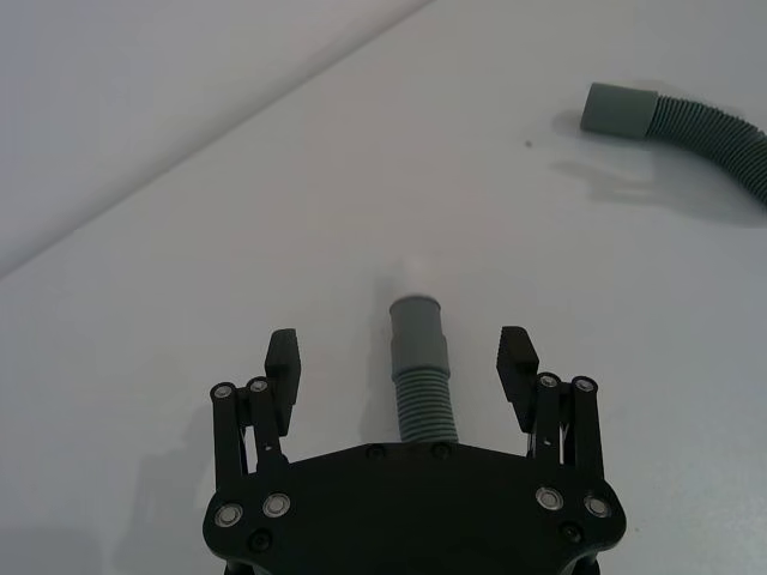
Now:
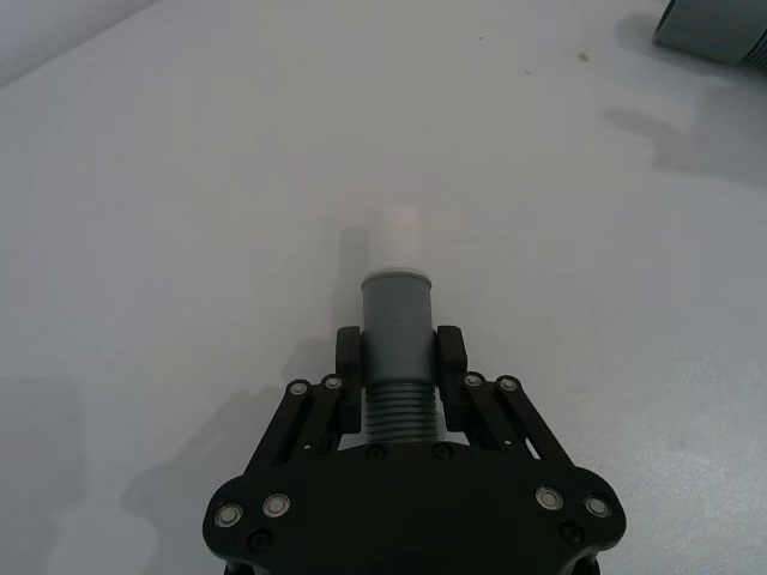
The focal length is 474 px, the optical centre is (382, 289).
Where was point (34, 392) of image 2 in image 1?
[134, 411]
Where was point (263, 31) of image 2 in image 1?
[291, 151]
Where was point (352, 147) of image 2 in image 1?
[358, 224]
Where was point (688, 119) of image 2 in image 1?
[612, 179]
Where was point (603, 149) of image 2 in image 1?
[547, 207]
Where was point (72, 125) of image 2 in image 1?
[159, 227]
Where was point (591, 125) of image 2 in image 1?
[537, 191]
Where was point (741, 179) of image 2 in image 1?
[657, 218]
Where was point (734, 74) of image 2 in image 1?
[645, 144]
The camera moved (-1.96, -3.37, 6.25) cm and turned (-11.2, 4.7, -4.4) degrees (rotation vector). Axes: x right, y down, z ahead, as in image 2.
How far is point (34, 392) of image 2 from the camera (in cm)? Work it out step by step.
In image 1: (134, 411)
Lens distortion: small
With the camera's turn undone = (134, 411) rotated by (11.2, -4.7, 4.4) degrees = (84, 298)
Disparity in y = 298 - 392 = -94 px
Pixels from centre = 298 - 289 = 9 px
Depth = (focal length × move down - pixels from centre × move ahead) / disparity = (474 × (-3.37) - 9 × 6.25) / (-94) = (-1597.38 - 56.25) / (-94) = -1653.63 / (-94) = 17.6 cm
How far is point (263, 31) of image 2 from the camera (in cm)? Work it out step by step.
In image 1: (291, 151)
Lens distortion: small
With the camera's turn undone = (291, 151) rotated by (11.2, -4.7, 4.4) degrees = (256, 30)
Disparity in x = 256 - 263 = -7 px, too small to triangulate
Depth by eye ≈ 24.9 cm
